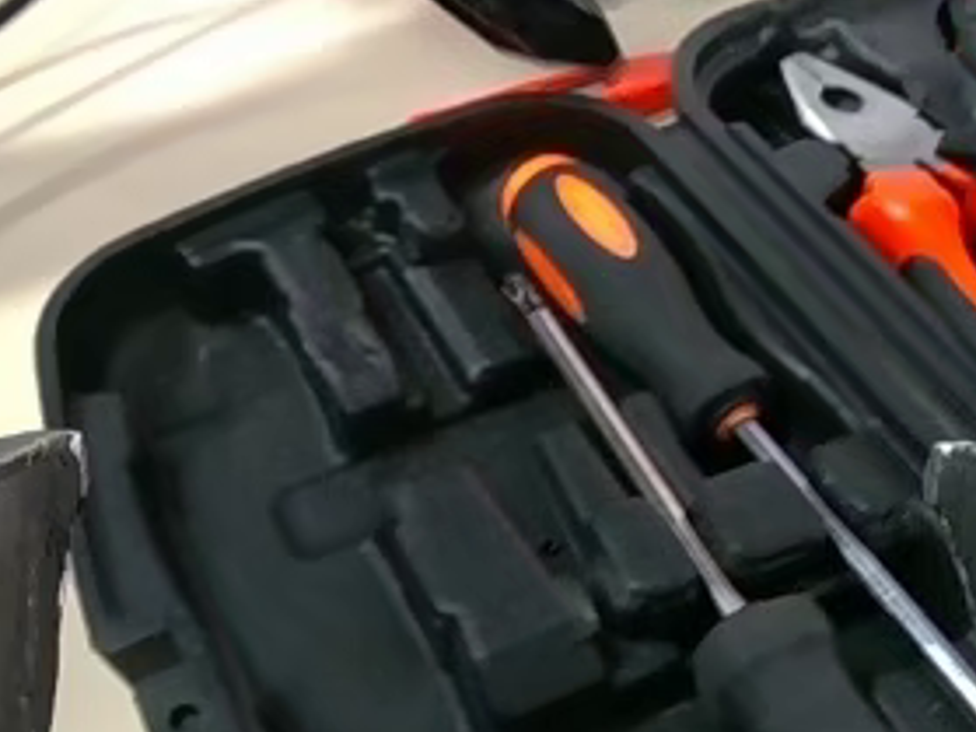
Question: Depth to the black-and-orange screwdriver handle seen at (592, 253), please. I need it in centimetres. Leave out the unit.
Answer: 27.9

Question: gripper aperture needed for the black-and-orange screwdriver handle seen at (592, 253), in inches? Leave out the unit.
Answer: 0.9

